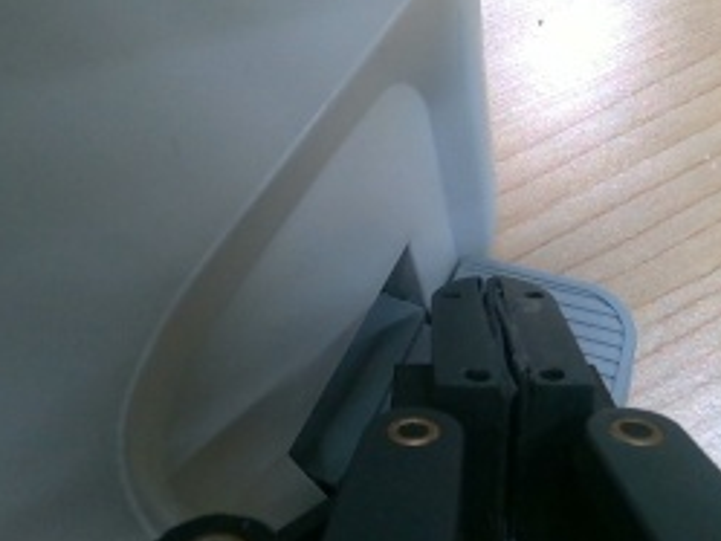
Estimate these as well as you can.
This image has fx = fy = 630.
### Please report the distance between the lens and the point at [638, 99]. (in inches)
About 6.4 inches

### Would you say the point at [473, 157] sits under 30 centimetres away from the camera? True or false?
True

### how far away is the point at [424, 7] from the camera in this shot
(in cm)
About 8.6 centimetres

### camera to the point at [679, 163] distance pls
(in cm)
About 14.6 centimetres

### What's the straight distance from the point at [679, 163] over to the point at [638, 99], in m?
About 0.026 metres

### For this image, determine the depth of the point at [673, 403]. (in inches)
About 4.4 inches

